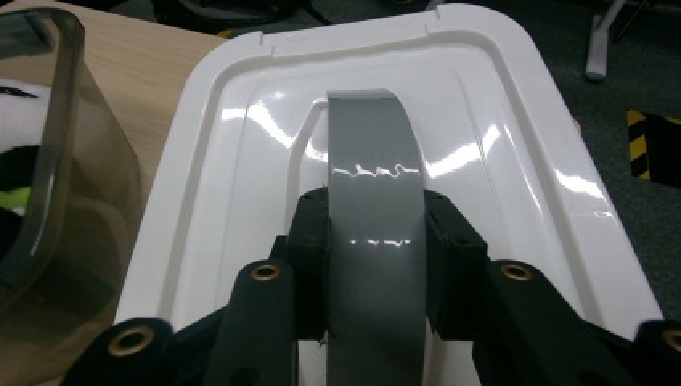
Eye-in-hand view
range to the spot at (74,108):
18.9 cm
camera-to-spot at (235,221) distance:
13.7 cm
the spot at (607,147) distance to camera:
119.3 cm
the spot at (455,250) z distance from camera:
7.0 cm
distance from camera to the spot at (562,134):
12.3 cm
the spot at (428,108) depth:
15.3 cm
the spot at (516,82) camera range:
14.3 cm
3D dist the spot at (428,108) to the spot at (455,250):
9.7 cm
